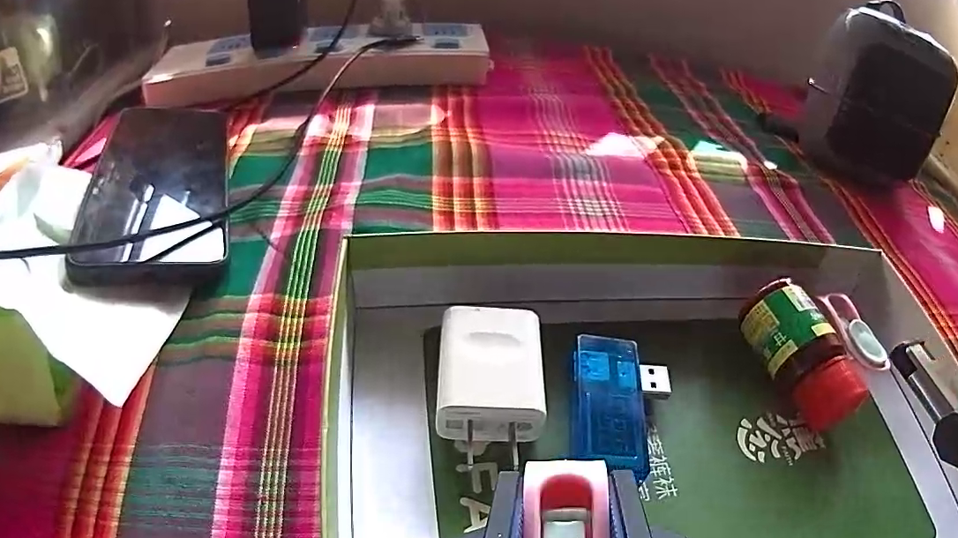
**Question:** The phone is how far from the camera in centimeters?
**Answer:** About 18.8 centimeters from the camera.

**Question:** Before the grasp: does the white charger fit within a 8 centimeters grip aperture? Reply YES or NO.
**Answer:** YES

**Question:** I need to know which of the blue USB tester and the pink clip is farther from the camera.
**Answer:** The pink clip is further away.

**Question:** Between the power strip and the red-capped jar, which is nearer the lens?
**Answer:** The red-capped jar is the nearer one.

